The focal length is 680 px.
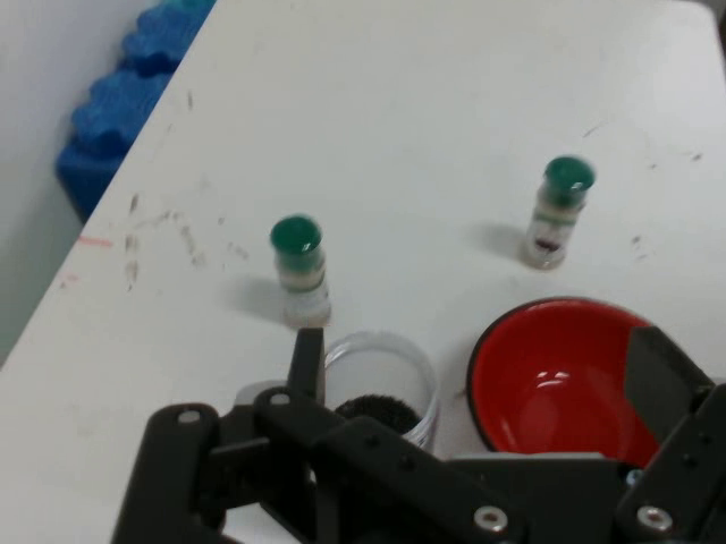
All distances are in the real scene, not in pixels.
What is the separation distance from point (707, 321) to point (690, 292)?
2.8 centimetres

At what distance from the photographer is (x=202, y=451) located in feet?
0.40

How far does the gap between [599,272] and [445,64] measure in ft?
1.01

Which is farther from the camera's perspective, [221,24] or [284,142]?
[221,24]

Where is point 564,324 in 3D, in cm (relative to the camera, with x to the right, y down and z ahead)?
(14.3, 3.9, 49.4)

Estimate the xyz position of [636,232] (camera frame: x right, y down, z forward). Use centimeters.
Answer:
(23.8, -3.3, 60.5)

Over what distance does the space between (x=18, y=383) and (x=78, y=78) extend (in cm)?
42.6

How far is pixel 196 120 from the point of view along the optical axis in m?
0.70

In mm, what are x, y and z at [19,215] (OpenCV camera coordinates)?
(-366, -59, 736)

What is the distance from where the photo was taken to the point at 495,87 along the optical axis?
729 mm

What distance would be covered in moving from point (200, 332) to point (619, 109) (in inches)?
18.67

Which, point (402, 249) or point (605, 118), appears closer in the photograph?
point (402, 249)

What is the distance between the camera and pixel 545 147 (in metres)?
0.67

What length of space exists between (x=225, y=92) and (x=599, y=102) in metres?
0.39

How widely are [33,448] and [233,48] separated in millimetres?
480

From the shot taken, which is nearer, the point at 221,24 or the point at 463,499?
the point at 463,499

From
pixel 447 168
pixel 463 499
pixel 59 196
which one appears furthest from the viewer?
pixel 59 196

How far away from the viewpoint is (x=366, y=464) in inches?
4.29

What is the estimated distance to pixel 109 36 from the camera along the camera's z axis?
33.72 inches

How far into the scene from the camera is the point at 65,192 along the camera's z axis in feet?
2.67

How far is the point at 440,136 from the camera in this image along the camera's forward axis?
683 millimetres

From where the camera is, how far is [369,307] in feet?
1.83

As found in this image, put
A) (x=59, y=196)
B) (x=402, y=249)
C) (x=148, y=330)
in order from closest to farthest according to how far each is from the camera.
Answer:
1. (x=148, y=330)
2. (x=402, y=249)
3. (x=59, y=196)
